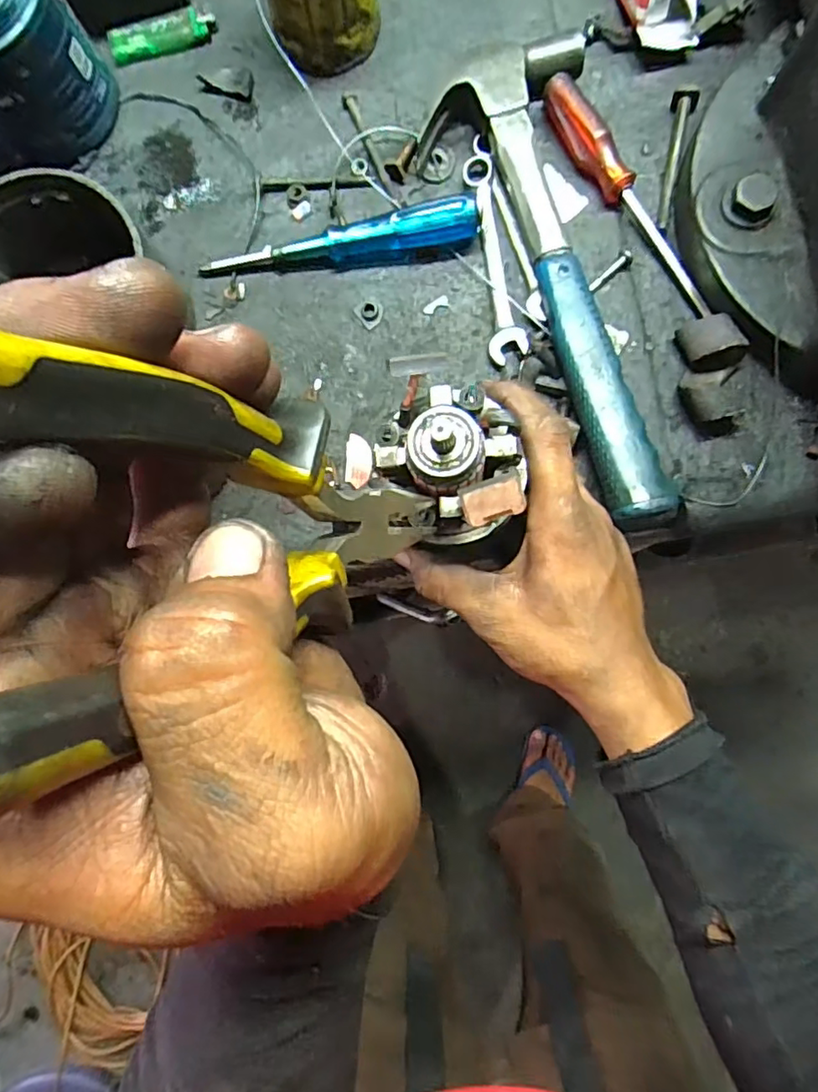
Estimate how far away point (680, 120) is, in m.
0.389
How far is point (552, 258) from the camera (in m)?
0.360
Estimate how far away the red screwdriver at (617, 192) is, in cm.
38.9
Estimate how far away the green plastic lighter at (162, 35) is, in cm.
43.1
